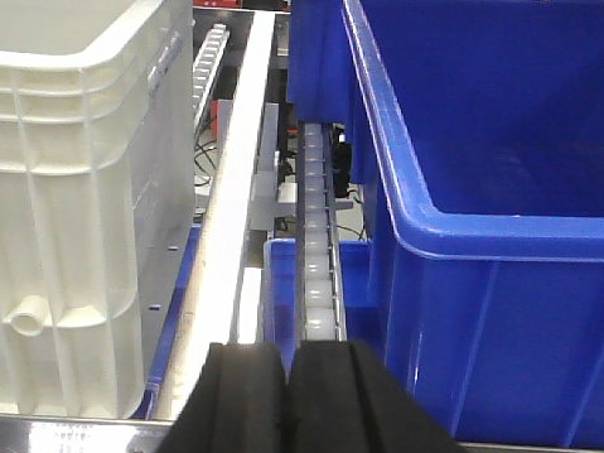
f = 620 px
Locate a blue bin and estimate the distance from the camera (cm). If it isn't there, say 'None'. (537,252), 28.5 centimeters
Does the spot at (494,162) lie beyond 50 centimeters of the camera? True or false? true
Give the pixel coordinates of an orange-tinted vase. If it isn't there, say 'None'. None
